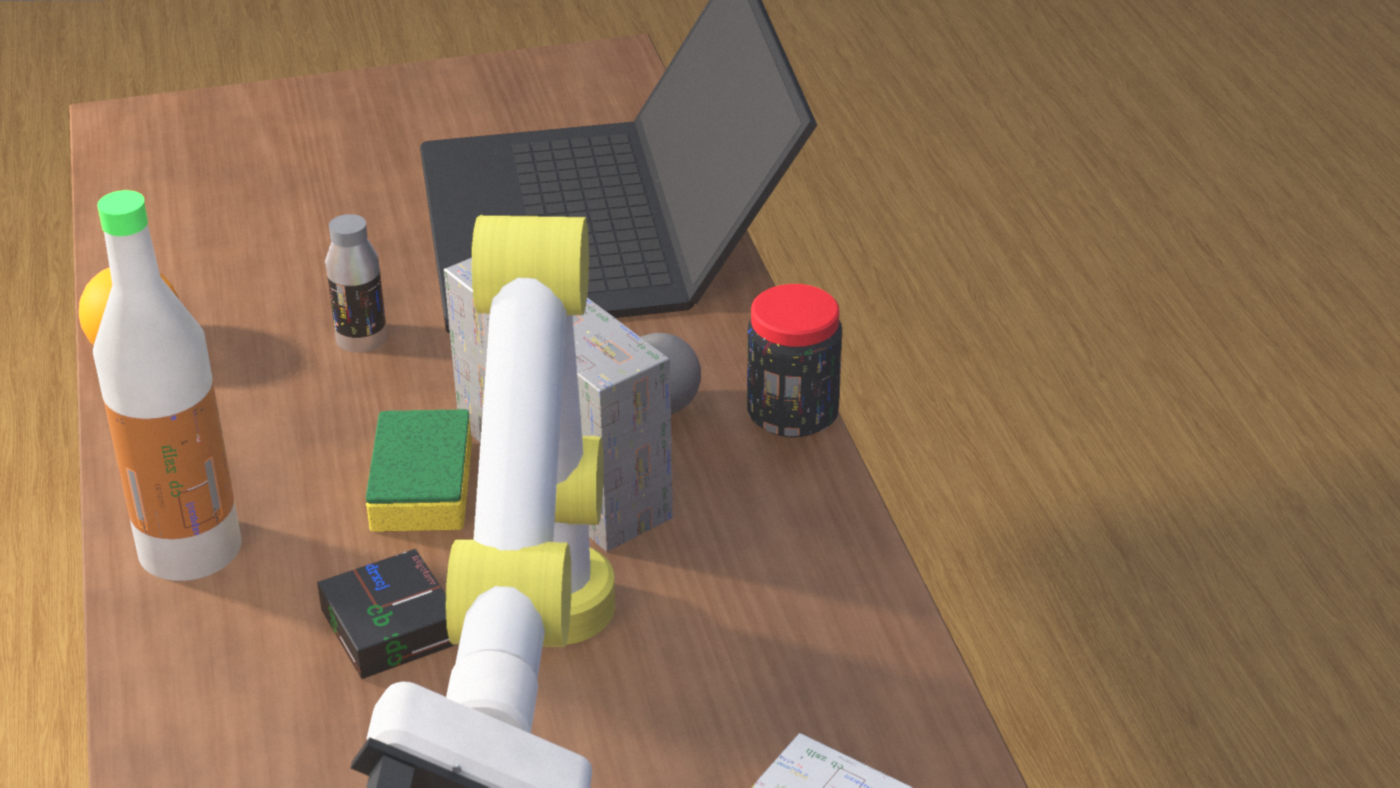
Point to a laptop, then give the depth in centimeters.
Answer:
(643, 170), 198.3 centimeters

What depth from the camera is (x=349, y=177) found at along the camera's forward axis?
1999mm

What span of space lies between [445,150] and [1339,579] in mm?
1475

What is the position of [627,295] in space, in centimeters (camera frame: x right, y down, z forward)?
(-6.2, -8.5, 181.6)

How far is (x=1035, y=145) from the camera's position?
12.428 feet

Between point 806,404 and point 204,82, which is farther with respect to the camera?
point 204,82

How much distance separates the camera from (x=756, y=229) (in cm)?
357.0

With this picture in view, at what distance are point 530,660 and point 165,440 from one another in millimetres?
429

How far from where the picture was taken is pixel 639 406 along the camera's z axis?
1511 mm

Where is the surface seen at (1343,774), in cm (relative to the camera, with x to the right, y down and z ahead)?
(78.5, 46.4, 257.5)

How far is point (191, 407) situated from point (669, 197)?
590 mm

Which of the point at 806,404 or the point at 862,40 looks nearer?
the point at 806,404

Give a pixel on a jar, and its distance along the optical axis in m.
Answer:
(794, 360), 1.623 m

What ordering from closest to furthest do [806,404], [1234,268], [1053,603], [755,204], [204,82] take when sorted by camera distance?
[806,404] < [755,204] < [1053,603] < [1234,268] < [204,82]

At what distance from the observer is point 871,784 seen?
134.1cm

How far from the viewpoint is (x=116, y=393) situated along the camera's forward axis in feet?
4.751

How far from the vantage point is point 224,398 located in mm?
1722

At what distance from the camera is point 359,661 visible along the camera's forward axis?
57.12 inches

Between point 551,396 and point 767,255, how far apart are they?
2.273m
